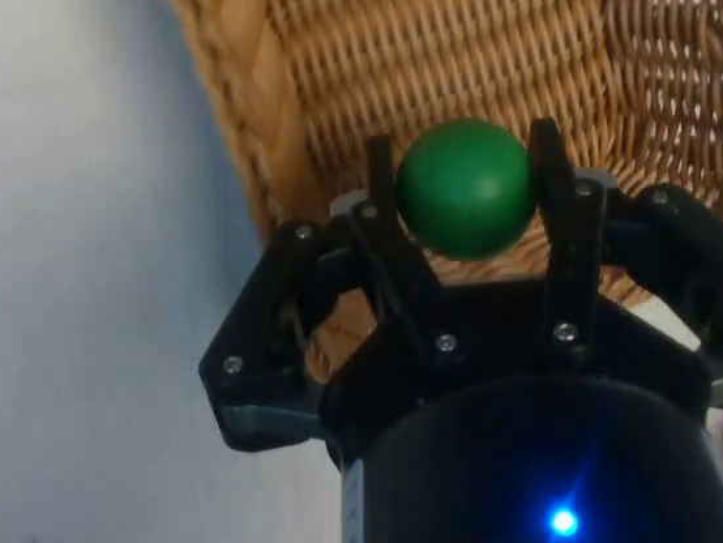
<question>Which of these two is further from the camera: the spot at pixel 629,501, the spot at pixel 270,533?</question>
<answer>That would be the spot at pixel 270,533.</answer>
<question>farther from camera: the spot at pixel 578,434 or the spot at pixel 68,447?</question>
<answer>I think the spot at pixel 68,447.</answer>
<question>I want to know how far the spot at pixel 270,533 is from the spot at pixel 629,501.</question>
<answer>About 34.1 centimeters apart.</answer>
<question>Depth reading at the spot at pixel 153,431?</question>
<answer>Roughly 37.4 centimeters.</answer>
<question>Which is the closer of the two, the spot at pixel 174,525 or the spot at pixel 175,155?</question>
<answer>It looks like the spot at pixel 175,155 is nearer.</answer>
